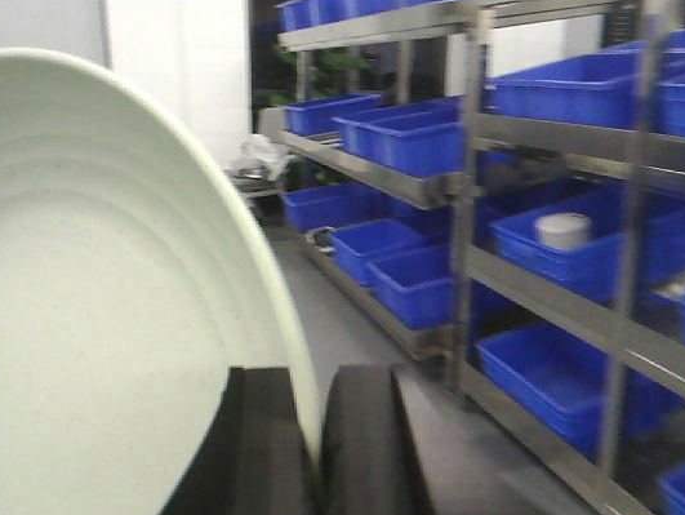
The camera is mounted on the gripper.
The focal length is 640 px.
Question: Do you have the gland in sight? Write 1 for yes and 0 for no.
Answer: 0

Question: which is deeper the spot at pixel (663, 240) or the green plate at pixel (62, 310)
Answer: the spot at pixel (663, 240)

